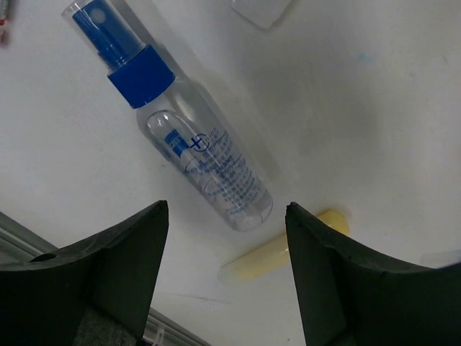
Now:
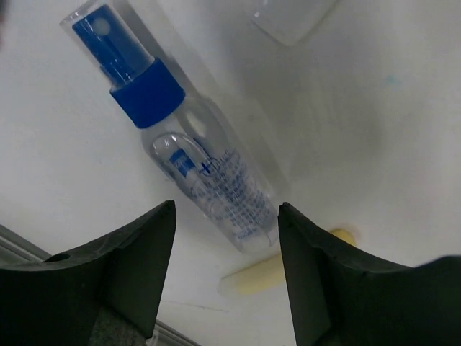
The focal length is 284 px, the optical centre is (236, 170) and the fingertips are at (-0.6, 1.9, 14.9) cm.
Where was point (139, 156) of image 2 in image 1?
[136, 142]
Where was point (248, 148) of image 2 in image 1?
[237, 130]
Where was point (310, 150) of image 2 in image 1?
[295, 130]
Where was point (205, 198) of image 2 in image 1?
[196, 173]
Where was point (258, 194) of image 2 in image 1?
[247, 171]
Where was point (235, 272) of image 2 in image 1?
[234, 259]
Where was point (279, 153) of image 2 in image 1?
[266, 133]
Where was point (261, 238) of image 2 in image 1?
[254, 216]
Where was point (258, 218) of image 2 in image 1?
[249, 194]
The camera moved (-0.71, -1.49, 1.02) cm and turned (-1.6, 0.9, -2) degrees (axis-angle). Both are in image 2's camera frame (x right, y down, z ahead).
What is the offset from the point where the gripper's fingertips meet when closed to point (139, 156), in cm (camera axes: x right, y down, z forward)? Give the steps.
Same point in image 1: (136, 142)
Lens distortion: small
Without the rotation = (136, 142) rotated by (1.6, -0.9, 2) degrees = (132, 130)
Parallax in y = 130 - 156 = -26 px
Pixels from centre = 130 - 170 = -40 px
Depth = (focal length * move down - pixels from centre * move ahead) / parallax = (284 * (-1.49) - (-40) * 1.02) / (-26) = (-423.16 - (-40.8)) / (-26) = -382.36 / (-26) = 14.7 cm
Right of the camera = (x - centre x) * depth / focal length = (139 - 236) * 14.7 / 284 = -5.0 cm
Down from the camera = (y - centre y) * depth / focal length = (156 - 170) * 14.7 / 284 = -0.7 cm
From the fingertips = (right, down, depth) - fingertips = (-5.0, -0.7, 14.7) - (-0.6, 1.9, 14.9) = (-4.4, -2.6, -0.2) cm
Between the fingers? no
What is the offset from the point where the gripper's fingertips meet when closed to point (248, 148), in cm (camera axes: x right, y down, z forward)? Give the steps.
Same point in image 1: (237, 130)
Lens distortion: small
Without the rotation = (237, 130) rotated by (1.6, -0.9, 2) degrees = (234, 122)
Parallax in y = 122 - 148 = -26 px
Pixels from centre = 122 - 170 = -48 px
Depth = (focal length * move down - pixels from centre * move ahead) / parallax = (284 * (-1.49) - (-48) * 1.02) / (-26) = (-423.16 - (-48.96)) / (-26) = -374.2 / (-26) = 14.4 cm
Right of the camera = (x - centre x) * depth / focal length = (248 - 236) * 14.4 / 284 = 0.6 cm
Down from the camera = (y - centre y) * depth / focal length = (148 - 170) * 14.4 / 284 = -1.1 cm
From the fingertips = (right, down, depth) - fingertips = (0.6, -1.1, 14.4) - (-0.6, 1.9, 14.9) = (1.2, -3.0, -0.5) cm
Between the fingers? no
